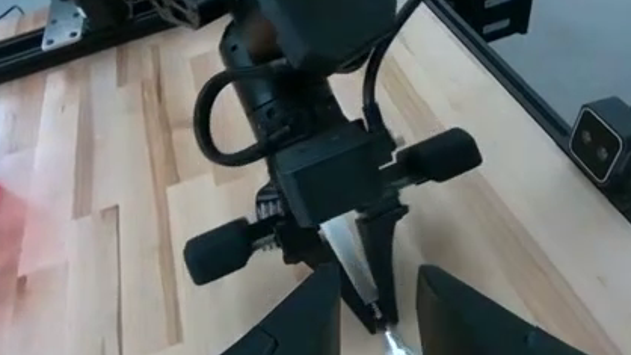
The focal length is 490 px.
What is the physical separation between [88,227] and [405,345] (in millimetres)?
290

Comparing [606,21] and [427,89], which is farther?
[606,21]

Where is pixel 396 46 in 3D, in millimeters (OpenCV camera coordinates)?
(86, -138, 518)

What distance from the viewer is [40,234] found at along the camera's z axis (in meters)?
0.432

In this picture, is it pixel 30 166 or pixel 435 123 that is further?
pixel 30 166

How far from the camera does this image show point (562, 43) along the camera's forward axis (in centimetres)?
161.5

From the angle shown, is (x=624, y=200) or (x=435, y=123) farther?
(x=435, y=123)

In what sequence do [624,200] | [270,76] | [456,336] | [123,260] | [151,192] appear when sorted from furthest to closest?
[151,192], [123,260], [624,200], [270,76], [456,336]

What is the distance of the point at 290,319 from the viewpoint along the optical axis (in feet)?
0.248

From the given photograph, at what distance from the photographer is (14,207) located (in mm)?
464

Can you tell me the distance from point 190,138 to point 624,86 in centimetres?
142.8

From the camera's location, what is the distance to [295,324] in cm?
7.4

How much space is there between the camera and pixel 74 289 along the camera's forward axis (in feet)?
1.262

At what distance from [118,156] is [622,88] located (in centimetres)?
147.4

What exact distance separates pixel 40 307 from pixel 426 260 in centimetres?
29.6

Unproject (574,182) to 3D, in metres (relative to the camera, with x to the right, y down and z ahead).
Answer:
(0.194, 0.003, 0.357)

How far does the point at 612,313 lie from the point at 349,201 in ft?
0.608

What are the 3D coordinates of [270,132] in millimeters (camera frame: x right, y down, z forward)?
(-24, -24, 269)

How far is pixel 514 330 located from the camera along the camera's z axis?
0.235 feet

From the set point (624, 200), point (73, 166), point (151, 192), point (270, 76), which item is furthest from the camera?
point (73, 166)

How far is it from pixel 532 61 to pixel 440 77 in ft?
4.248

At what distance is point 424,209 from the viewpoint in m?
0.369

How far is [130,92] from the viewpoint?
1.814 ft
